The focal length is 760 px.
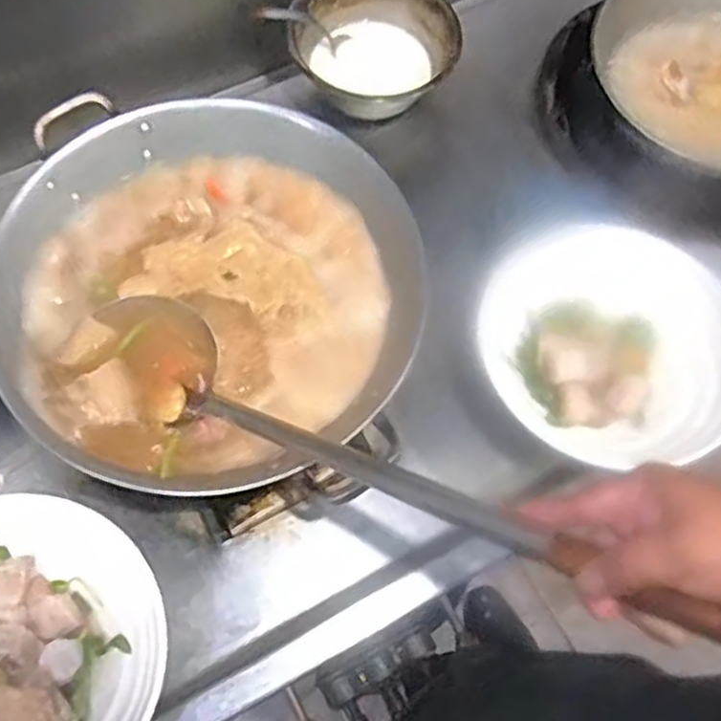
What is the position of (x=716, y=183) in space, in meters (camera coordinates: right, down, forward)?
(0.372, -0.185, 0.812)

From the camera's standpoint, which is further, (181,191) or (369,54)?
(369,54)

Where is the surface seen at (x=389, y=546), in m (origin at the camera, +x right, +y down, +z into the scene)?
(0.025, 0.162, 0.656)

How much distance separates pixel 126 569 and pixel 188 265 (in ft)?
0.89

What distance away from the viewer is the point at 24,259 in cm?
64.4

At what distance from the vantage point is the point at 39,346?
0.63 m

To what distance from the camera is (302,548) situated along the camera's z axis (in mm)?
647

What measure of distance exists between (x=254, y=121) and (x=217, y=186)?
6.8 cm

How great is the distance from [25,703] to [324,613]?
0.778 ft

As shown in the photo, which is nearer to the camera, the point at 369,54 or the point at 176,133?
the point at 176,133

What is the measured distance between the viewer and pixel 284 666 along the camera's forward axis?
0.60 m

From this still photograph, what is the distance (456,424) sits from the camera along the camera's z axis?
0.69m

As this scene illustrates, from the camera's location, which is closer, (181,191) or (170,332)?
(170,332)

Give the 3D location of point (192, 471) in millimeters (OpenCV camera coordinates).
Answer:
(-130, 86, 580)

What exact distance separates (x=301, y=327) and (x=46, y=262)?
0.23 m

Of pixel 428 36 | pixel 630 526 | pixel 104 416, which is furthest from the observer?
pixel 428 36

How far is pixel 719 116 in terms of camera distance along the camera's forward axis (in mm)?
847

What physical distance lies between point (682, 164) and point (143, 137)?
1.825 feet

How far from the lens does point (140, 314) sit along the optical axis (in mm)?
628

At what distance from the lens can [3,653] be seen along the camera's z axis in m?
0.53

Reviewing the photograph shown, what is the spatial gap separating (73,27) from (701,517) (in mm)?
727

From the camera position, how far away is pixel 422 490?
0.48 m

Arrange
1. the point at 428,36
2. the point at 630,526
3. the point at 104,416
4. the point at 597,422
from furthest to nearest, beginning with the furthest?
the point at 428,36, the point at 597,422, the point at 104,416, the point at 630,526
